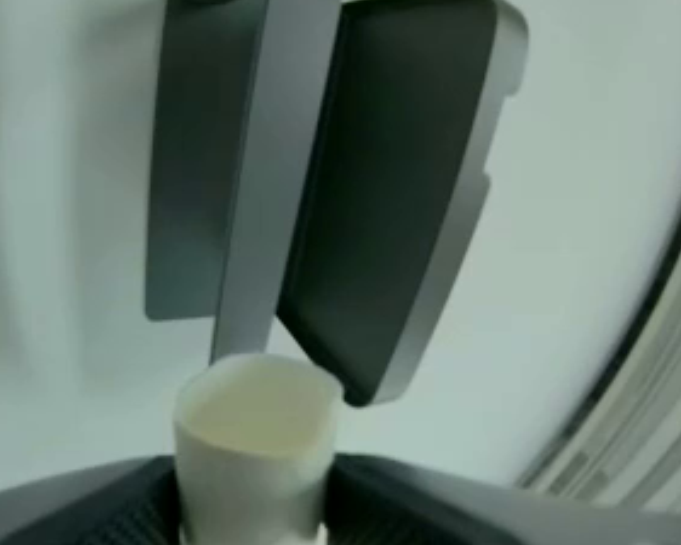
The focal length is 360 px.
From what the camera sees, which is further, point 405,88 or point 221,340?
point 405,88

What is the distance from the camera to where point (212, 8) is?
121 millimetres

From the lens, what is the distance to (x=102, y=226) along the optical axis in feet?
0.435

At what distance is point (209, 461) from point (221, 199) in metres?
0.116

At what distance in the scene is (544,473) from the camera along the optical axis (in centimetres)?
123.3

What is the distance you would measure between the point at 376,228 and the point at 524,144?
184 millimetres

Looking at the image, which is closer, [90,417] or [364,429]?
[90,417]

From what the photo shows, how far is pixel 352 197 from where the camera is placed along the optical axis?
159 millimetres

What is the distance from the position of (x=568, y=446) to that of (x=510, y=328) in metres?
1.154

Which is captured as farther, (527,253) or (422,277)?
(527,253)

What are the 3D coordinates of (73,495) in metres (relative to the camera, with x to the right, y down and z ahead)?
(-0.059, 0.054, 0.062)

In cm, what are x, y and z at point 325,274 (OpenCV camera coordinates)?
(-0.7, 0.1, 17.6)

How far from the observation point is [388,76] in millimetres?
135

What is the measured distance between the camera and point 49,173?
111 millimetres

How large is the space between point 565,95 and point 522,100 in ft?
0.212

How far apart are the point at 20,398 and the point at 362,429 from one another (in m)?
0.260

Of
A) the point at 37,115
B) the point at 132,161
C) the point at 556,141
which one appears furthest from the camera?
the point at 556,141

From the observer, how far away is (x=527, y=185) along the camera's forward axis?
0.283m

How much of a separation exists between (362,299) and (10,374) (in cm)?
17.7

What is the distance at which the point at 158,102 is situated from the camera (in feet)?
0.416

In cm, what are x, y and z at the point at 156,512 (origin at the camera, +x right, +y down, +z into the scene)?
(-4.7, 6.7, 8.0)

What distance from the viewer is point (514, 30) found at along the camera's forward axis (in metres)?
0.102

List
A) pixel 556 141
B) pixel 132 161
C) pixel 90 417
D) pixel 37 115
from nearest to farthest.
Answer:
pixel 37 115
pixel 132 161
pixel 90 417
pixel 556 141
